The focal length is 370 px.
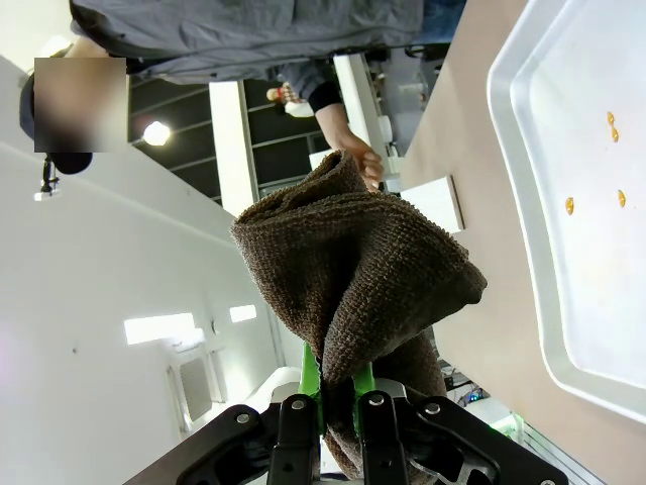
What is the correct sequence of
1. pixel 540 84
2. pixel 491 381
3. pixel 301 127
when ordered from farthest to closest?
1. pixel 301 127
2. pixel 491 381
3. pixel 540 84

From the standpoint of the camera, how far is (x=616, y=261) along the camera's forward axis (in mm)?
244

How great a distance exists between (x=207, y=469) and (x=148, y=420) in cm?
262.9

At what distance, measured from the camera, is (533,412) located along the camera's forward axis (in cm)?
44.5

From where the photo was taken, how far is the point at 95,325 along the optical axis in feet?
6.24

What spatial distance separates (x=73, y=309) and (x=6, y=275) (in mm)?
510

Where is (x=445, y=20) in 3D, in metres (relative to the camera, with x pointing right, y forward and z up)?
(0.234, 0.578, 0.438)

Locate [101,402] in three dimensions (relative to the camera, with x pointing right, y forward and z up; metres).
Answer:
(-1.302, 1.760, -0.891)

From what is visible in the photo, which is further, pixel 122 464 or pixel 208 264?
pixel 208 264

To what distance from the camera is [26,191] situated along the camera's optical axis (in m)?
1.50

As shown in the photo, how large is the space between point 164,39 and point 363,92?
169.2 centimetres

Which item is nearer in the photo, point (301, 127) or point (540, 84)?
point (540, 84)

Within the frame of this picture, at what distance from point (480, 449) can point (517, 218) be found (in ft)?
1.40

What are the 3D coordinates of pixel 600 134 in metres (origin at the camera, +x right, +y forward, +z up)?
(0.231, 0.234, 0.097)

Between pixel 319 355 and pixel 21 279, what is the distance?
197.4 centimetres

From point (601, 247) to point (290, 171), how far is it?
6.25 metres

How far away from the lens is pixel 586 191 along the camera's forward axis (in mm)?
272

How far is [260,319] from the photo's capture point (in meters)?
5.36

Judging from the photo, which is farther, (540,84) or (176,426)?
(176,426)

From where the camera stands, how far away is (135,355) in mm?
2234

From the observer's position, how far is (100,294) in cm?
202.4

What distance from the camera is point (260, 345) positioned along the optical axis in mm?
5084

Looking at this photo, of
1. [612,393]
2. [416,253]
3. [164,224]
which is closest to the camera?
[416,253]
